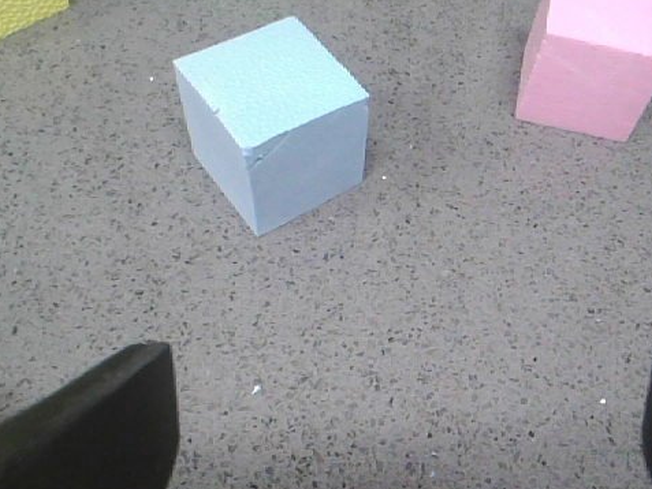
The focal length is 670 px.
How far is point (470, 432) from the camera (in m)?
0.267
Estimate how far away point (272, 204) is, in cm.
29.5
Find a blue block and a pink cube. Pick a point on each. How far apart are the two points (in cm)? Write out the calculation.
Blue block: at (275, 108), depth ≈ 27.2 cm
Pink cube: at (599, 53), depth ≈ 32.5 cm
Offset in the image plane ≈ 15.0 cm
Depth offset = 32.5 - 27.2 = 5.3 cm
Straight-line distance = √(offset in the image plane² + depth offset²) = √(15.0² + 5.3²) = 15.9 cm
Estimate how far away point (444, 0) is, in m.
0.423
